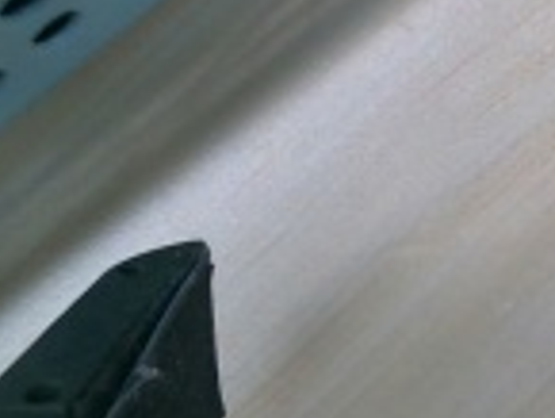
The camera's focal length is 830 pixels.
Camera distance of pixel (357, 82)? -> 6.4 inches
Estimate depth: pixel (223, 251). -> 6.3 inches
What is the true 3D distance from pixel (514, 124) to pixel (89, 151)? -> 3.2 inches
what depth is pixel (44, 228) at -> 6.3 inches
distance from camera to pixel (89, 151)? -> 6.4 inches
